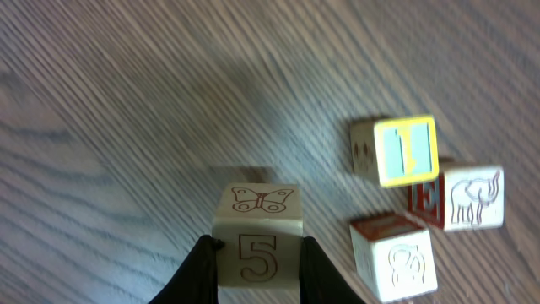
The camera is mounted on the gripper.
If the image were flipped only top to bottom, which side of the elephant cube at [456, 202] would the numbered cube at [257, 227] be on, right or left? left
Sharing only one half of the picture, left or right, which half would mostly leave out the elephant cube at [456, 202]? left
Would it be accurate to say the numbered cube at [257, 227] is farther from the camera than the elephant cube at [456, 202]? no
